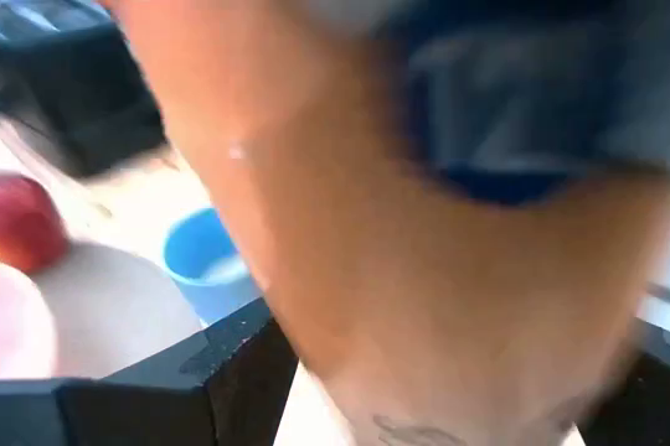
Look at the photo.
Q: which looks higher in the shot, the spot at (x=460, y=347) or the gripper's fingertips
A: the gripper's fingertips
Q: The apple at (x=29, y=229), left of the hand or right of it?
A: left
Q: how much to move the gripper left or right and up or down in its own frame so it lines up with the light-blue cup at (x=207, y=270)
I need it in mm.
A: 155 mm to the left, 93 mm down
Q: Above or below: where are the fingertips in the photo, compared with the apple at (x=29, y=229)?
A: below
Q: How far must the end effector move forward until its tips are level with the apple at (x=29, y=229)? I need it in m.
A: ~0.227 m
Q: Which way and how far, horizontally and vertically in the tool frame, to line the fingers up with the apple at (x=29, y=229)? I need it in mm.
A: 322 mm to the left, 70 mm down
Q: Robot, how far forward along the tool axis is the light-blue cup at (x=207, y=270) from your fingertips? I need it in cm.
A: ~19.6 cm
